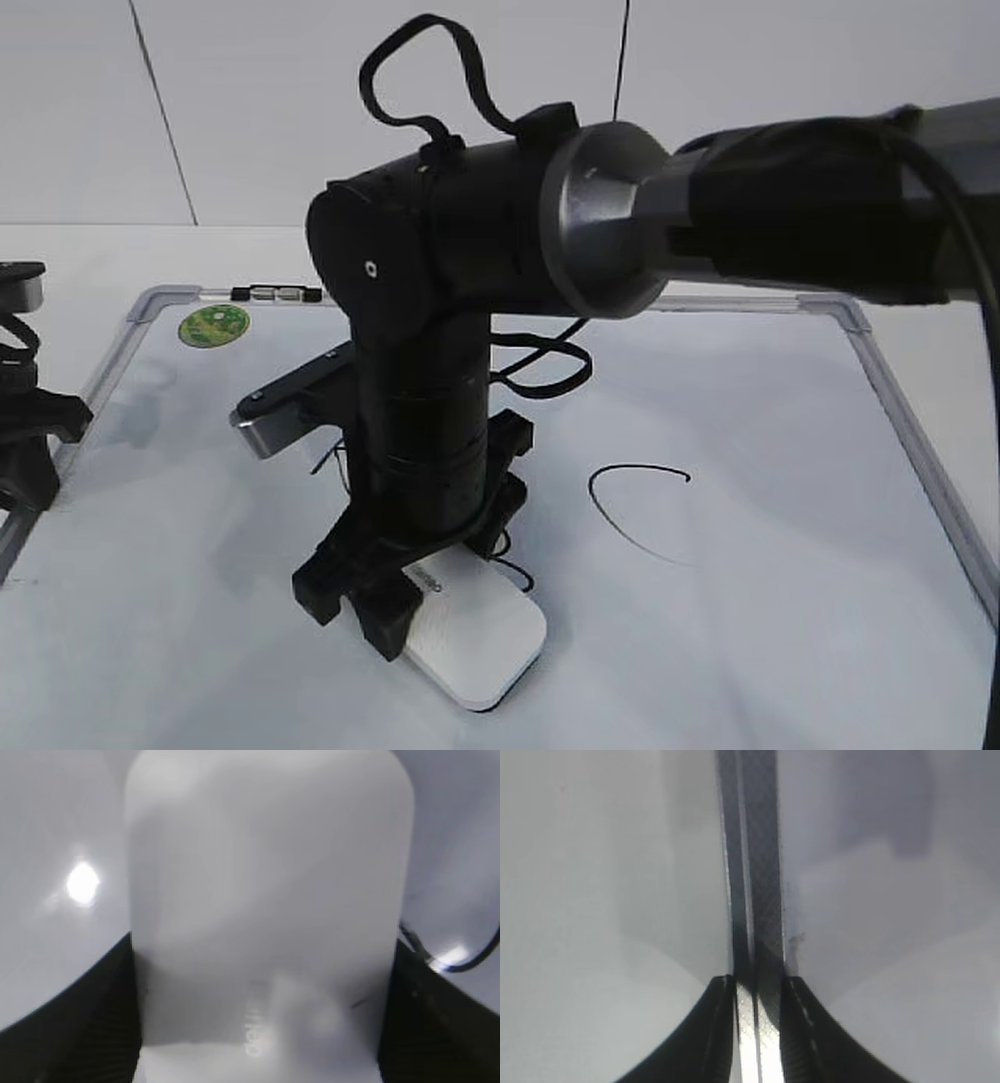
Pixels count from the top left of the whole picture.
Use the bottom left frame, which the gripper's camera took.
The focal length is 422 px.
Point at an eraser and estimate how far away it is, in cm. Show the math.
Pixel: (267, 866)
Opposite edges: (131, 909), (400, 909)
Span in pixels = 400 - 131 = 269 px
Real span ≈ 6.0 cm
Depth = focal length · real span / span in pixels = 422 · 6.0 / 269 = 9.4 cm
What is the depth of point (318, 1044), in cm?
10.1
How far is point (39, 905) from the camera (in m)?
0.142
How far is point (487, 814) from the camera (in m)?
0.115
